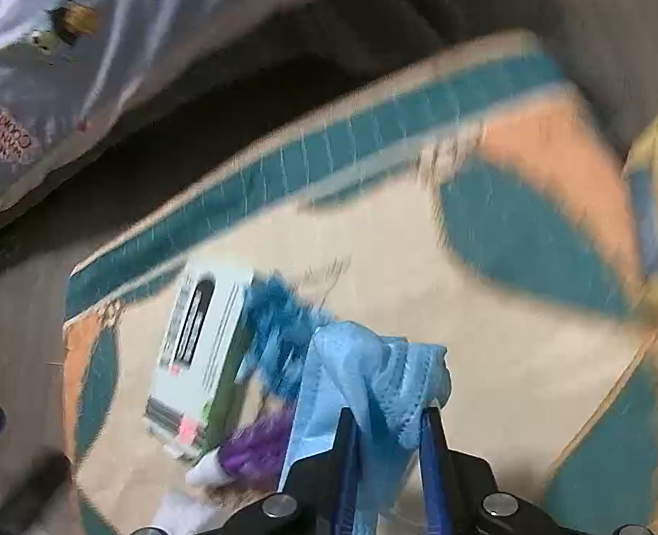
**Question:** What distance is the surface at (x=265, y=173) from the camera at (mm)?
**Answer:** 333

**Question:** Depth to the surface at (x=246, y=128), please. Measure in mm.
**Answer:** 747

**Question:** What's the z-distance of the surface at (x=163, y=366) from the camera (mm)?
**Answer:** 295

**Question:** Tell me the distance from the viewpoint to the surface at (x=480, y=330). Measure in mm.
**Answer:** 217

